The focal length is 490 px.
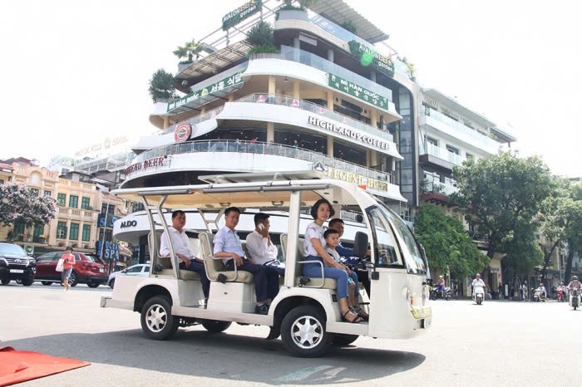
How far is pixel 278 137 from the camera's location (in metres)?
31.6

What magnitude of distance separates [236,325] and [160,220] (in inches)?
131

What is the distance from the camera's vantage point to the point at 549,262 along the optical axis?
53406 millimetres

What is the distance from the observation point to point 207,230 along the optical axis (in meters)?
8.55

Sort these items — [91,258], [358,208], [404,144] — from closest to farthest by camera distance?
[358,208], [91,258], [404,144]

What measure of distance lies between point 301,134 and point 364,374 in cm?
2755

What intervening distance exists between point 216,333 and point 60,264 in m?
11.9

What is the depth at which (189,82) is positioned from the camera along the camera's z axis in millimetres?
39156

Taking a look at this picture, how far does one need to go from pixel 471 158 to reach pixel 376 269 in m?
38.1

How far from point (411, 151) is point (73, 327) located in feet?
118

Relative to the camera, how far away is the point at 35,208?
45969mm

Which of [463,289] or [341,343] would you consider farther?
[463,289]

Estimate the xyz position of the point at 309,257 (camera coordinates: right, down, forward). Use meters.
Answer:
(0.25, 0.85, 6.50)

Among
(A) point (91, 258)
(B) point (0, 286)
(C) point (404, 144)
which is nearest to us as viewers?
(B) point (0, 286)

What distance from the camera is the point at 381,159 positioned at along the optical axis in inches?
1491

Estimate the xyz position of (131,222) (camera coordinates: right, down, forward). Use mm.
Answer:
(-9968, 1848, 30391)

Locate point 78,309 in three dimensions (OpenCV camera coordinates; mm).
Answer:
(-4879, 2664, 11148)

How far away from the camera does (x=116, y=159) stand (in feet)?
202

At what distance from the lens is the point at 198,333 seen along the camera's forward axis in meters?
8.16

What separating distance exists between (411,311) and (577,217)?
146 feet

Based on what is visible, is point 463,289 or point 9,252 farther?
point 463,289

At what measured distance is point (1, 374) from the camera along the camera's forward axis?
15.1ft

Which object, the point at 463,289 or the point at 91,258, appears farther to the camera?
the point at 463,289
